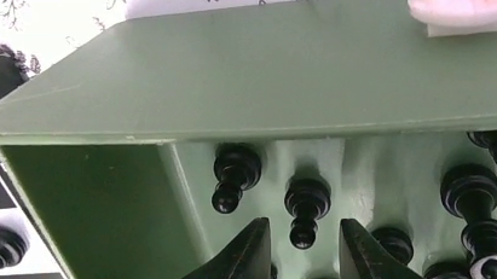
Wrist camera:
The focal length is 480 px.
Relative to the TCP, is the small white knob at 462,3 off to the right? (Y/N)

Y

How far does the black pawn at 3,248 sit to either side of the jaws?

Looks like 105 mm left.

